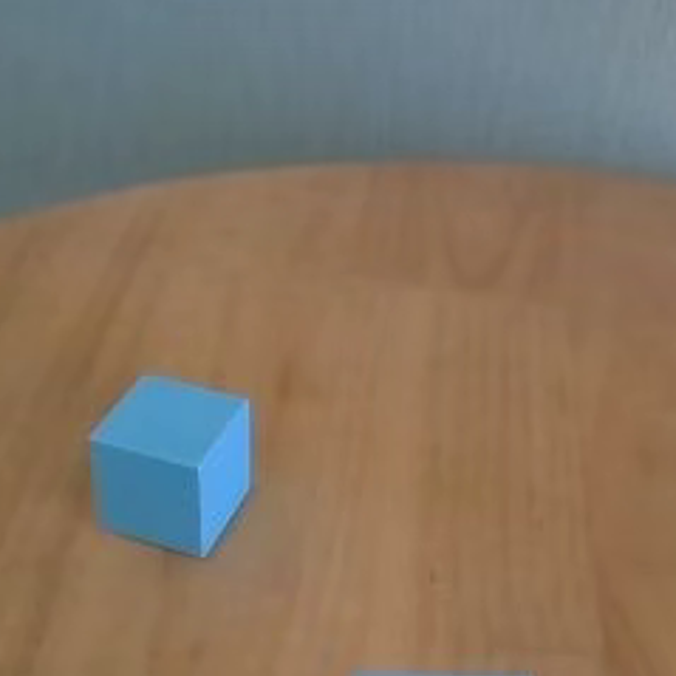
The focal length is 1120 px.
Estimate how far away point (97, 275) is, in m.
0.386
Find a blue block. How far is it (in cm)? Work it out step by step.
Location: (171, 451)
Opposite edges: (92, 443), (248, 484)
Size in the image = √((248 - 92)² + (484 - 443)²) = 161 px
Real size ≈ 4.2 cm
Distance = focal length · real size / size in the image = 1120 · 4.2 / 161 = 29.2 cm
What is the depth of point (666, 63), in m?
0.473
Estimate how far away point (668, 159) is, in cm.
49.4
